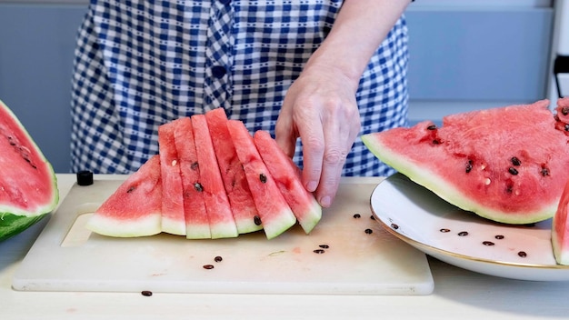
(1) Need the closer of the spot at pixel (91, 115) and the spot at pixel (150, 202) to the camera.
Solution: the spot at pixel (150, 202)
(2) The watermelon slice at (232, 173) from the spot at pixel (150, 202), distance, in metres?
Solution: 0.10 metres
(3) i need the depth for the watermelon slice at (232, 173)
(Unit: metres)
Solution: 1.34 metres
(4) How far into the scene is the spot at pixel (344, 135), counting from the camera, in metres?
Solution: 1.36 metres
(5) In this image, is the spot at pixel (502, 177) over 2 metres away from the camera?
Solution: no
